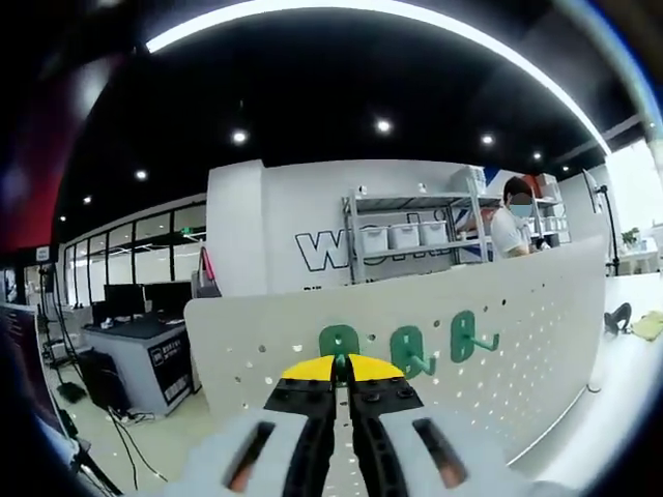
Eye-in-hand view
**need distance the point at (375, 115) to the point at (478, 128)
In m, please.**
1.70 m

**What's the distance to the point at (208, 237) from the camera position (m)?**
2.23 m

**Find the depth of the point at (478, 128). In m, please.**
2.45 m

**Quick check: how far is the point at (476, 108) from the point at (418, 218) (m)?**
1.87 m

